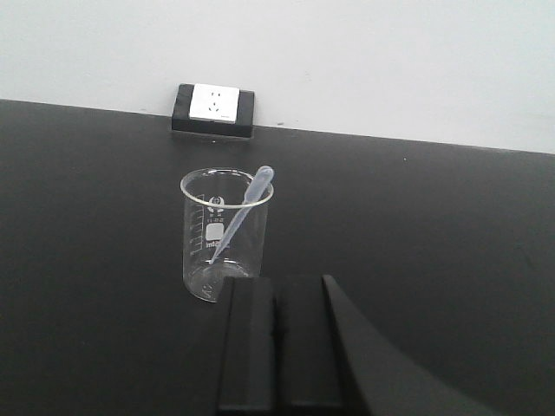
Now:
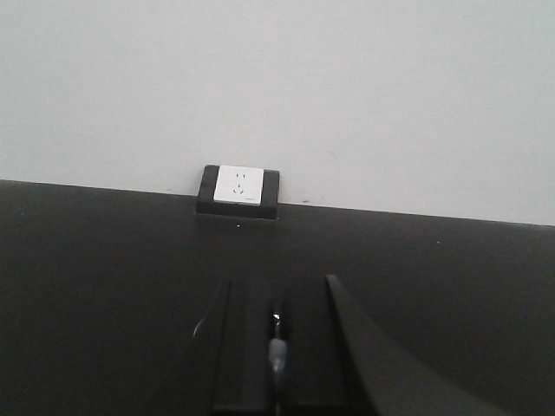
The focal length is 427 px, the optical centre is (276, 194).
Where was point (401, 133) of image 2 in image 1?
[375, 55]
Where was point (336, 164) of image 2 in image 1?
[310, 85]
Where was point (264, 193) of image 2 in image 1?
[240, 112]
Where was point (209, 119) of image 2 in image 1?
[183, 34]
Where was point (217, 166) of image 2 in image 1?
[192, 85]
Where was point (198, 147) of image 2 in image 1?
[172, 65]
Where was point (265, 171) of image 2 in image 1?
[241, 91]
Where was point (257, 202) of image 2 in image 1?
[233, 120]
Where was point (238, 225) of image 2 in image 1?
[213, 141]
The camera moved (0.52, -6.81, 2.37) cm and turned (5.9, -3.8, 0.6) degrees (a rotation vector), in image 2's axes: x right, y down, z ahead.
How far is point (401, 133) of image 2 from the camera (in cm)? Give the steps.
Same point in image 1: (375, 55)
Lens distortion: small
With the camera's turn undone = (375, 55) rotated by (-5.9, 3.8, -0.6) degrees = (401, 99)
Disparity in y = 99 - 133 = -34 px
Pixels from centre = 99 - 194 = -95 px
Depth = (focal length * move down - pixels from centre * move ahead) / disparity = (427 * (-6.81) - (-95) * 2.37) / (-34) = (-2907.87 - (-225.15)) / (-34) = -2682.72 / (-34) = 78.9 cm
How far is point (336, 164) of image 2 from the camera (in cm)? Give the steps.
Same point in image 1: (310, 85)
Lens distortion: small
With the camera's turn undone = (310, 85) rotated by (-5.9, 3.8, -0.6) degrees = (337, 130)
Disparity in y = 130 - 164 = -34 px
Pixels from centre = 130 - 194 = -64 px
Depth = (focal length * move down - pixels from centre * move ahead) / disparity = (427 * (-6.81) - (-64) * 2.37) / (-34) = (-2907.87 - (-151.68)) / (-34) = -2756.19 / (-34) = 81.1 cm
